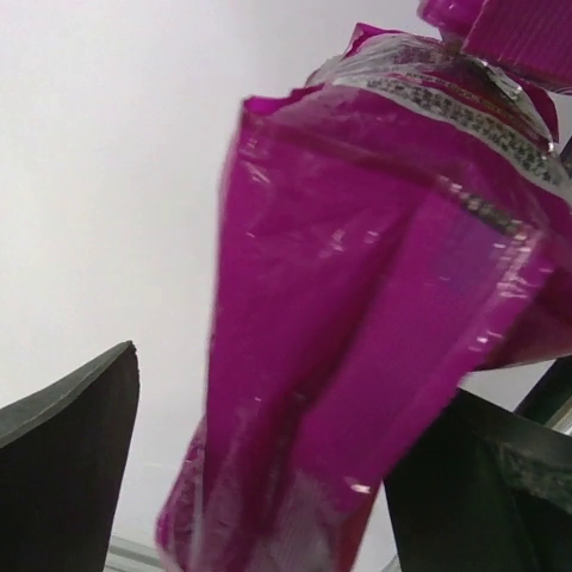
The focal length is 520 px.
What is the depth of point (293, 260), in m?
0.084
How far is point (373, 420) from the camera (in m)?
0.084
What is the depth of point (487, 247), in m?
0.071
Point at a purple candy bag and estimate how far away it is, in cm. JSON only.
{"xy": [400, 237], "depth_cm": 7.8}
